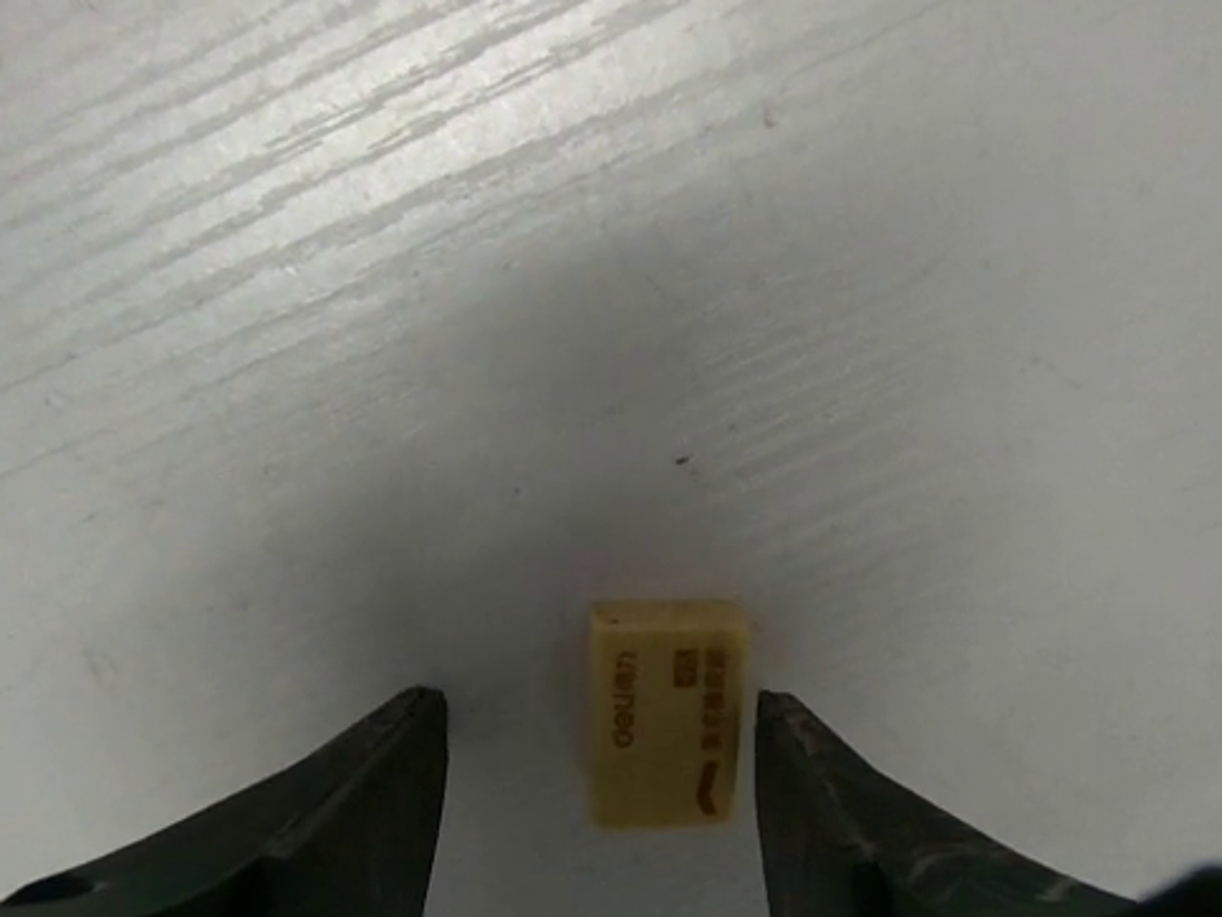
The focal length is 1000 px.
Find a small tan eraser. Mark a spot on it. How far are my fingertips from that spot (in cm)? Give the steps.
Where the fingertips would meet: at (596, 712), depth ≈ 14.9 cm
Small tan eraser: at (670, 713), depth ≈ 14.2 cm
Ahead = object depth - fingertip depth = 14.2 - 14.9 = -0.7 cm
Right of the fingertips ≈ 1.1 cm
Down from the fingertips ≈ -0.1 cm
Distance = sqrt(ahead^2 + right^2 + down^2) = sqrt((-0.7)^2 + 1.1^2 + (-0.1)^2) = 1.3 cm
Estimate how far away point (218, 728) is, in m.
0.15
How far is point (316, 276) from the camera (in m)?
0.13
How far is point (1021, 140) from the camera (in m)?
0.13
